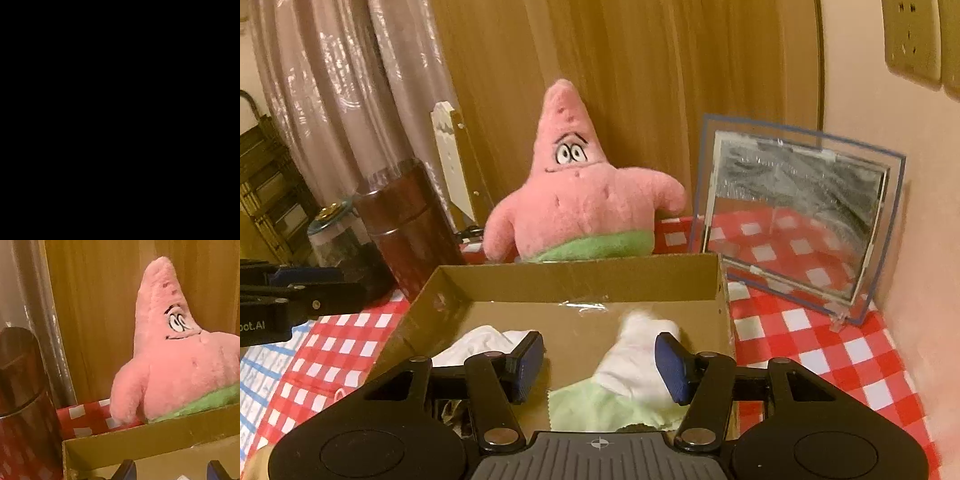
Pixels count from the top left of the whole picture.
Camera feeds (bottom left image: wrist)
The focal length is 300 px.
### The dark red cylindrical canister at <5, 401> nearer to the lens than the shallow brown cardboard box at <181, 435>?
yes

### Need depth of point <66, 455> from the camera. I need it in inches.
about 12.9 in

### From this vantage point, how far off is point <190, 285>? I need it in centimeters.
about 44.7 cm

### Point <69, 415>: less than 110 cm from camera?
yes

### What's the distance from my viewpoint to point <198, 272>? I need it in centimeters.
about 43.9 cm

